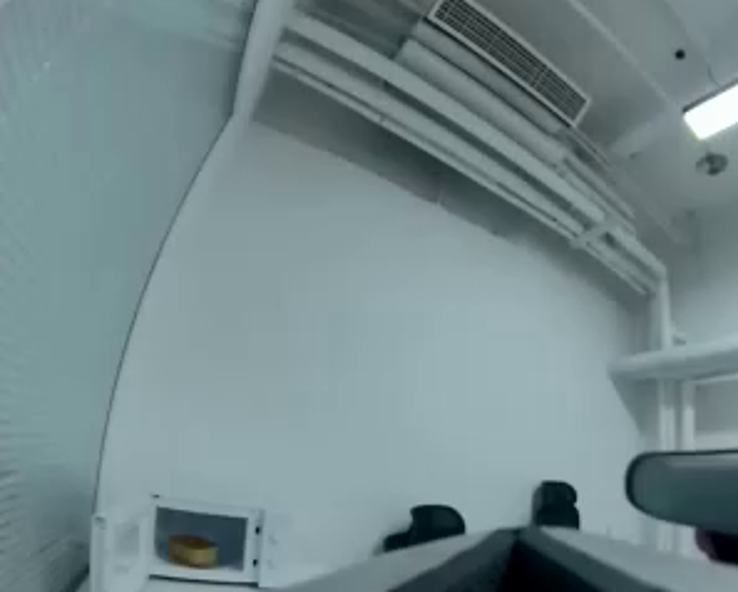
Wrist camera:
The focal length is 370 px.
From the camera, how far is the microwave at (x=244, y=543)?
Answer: 1.29 m
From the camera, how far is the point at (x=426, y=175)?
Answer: 2.46 m
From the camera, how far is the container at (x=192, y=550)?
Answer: 1.17 m
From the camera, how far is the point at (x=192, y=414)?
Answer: 1.59 m
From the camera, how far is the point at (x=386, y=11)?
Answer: 1.88 m
